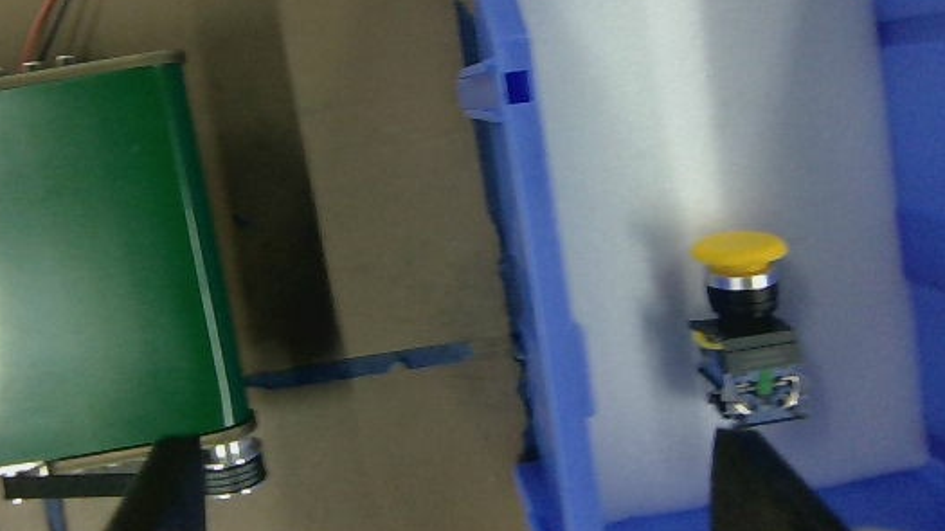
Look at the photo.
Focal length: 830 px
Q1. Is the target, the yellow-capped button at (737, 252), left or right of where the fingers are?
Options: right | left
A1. right

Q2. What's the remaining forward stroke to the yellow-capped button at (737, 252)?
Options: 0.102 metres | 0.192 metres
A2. 0.192 metres

